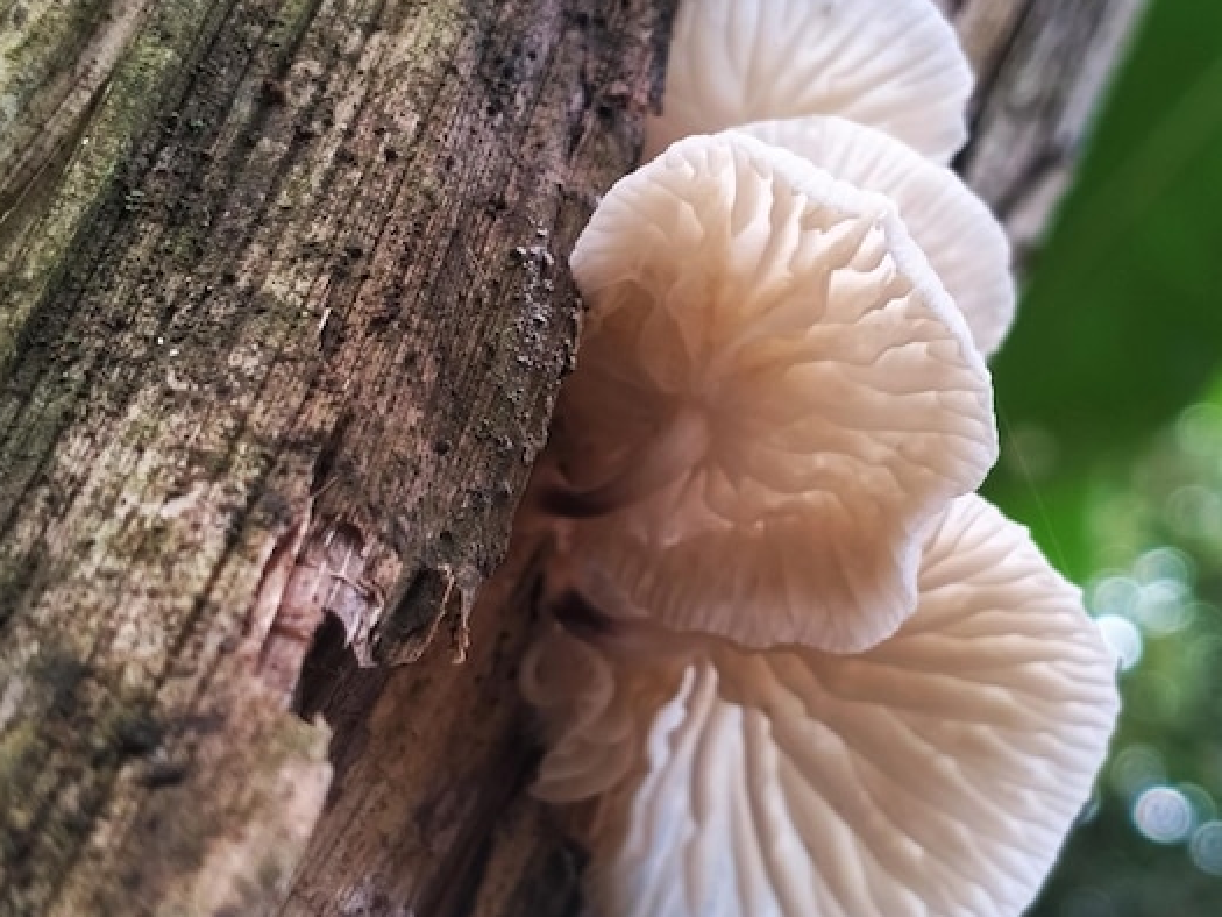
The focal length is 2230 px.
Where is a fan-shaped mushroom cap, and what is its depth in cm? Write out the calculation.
Location: (759, 403)
Endpoints: (736, 133), (783, 641)
Span in pixels = sqrt((783 - 736)**2 + (641 - 133)**2) = 510 px
Physical span ~ 3.9 cm
Distance from the camera = focal length * physical span / span in pixels = 2230 * 3.9 / 510 = 17.1 cm
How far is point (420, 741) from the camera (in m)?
0.168
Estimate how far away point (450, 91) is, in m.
0.159
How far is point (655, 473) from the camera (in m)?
0.176
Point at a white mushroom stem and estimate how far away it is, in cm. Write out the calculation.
Location: (636, 471)
Endpoints: (548, 513), (708, 429)
Span in pixels = sqrt((708 - 548)**2 + (513 - 429)**2) = 181 px
Physical span ~ 1.4 cm
Distance from the camera = focal length * physical span / span in pixels = 2230 * 1.4 / 181 = 17.2 cm
